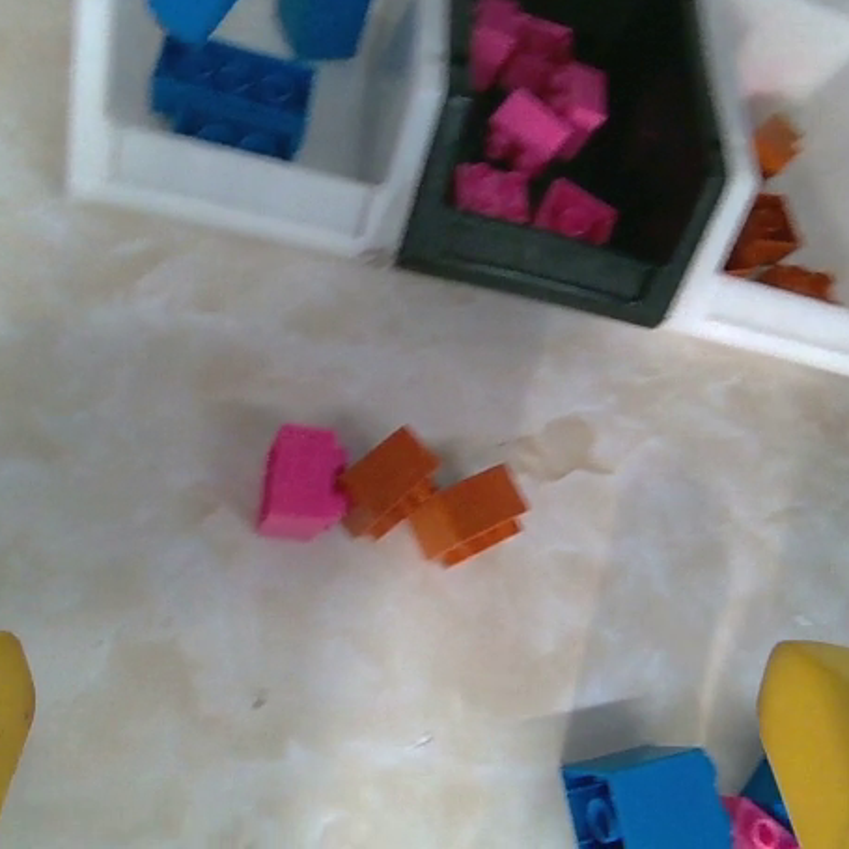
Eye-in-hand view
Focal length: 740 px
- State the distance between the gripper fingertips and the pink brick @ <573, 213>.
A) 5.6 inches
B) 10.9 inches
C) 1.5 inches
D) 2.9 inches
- B
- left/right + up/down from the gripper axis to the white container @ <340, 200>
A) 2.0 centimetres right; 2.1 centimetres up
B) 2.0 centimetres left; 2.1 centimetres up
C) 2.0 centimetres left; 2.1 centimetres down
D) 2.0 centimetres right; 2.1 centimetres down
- B
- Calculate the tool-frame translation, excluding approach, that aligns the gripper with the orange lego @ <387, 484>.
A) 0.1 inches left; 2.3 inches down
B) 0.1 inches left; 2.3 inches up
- A
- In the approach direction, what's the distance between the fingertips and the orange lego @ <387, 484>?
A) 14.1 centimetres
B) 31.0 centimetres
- A
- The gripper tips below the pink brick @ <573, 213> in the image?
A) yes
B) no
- A
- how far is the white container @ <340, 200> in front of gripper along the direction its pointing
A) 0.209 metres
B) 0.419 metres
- A
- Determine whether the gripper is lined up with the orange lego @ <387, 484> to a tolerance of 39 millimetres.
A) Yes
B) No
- B
